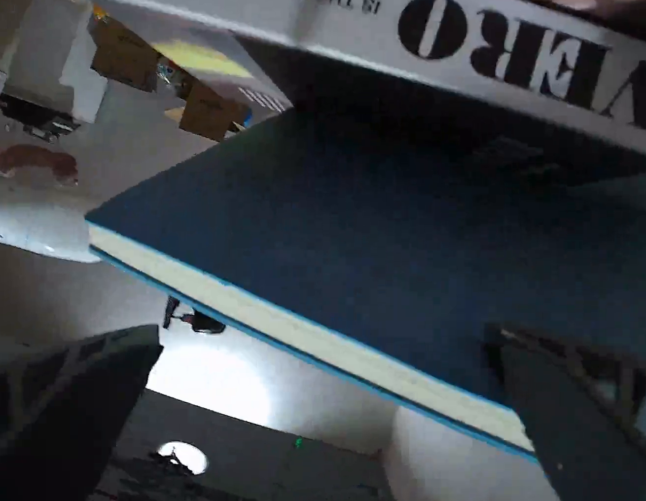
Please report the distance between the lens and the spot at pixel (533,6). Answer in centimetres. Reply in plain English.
13 cm from the camera.
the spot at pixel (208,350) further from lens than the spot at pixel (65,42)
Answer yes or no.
Yes.
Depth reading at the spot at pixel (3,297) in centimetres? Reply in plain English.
412 cm, roughly.
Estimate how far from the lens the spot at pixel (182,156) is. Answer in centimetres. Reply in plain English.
The depth is 402 cm.
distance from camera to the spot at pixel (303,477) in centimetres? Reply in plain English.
The spot at pixel (303,477) sits about 567 cm away.
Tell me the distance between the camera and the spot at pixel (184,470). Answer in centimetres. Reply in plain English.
Looks like 190 cm.
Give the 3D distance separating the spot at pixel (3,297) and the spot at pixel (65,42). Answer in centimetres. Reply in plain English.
Somewhere around 237 cm.
